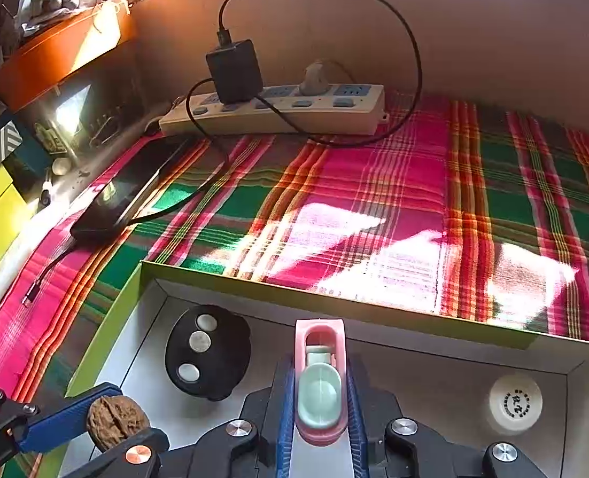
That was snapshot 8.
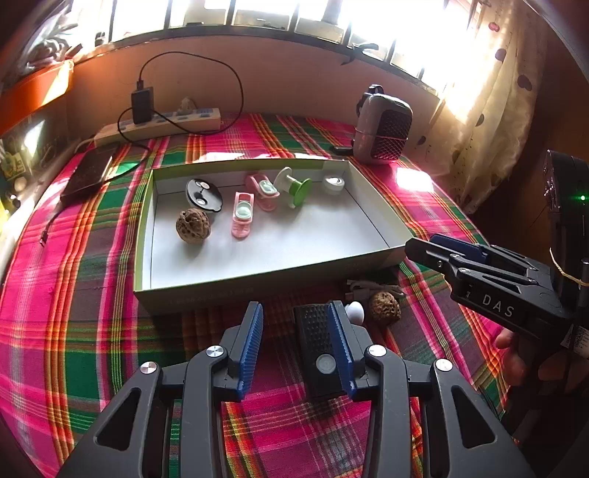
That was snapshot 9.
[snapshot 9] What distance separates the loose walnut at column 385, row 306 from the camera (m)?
0.162 m

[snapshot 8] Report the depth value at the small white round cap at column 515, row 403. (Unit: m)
0.099 m

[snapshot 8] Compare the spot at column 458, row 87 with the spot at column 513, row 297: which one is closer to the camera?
The spot at column 513, row 297

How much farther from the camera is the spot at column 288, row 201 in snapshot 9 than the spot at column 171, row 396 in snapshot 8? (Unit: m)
0.101 m

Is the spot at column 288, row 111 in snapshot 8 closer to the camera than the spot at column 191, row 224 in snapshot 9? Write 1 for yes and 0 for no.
0

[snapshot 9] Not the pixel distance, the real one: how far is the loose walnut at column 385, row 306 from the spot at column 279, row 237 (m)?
0.114 m

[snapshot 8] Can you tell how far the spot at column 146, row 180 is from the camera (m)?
0.289 m

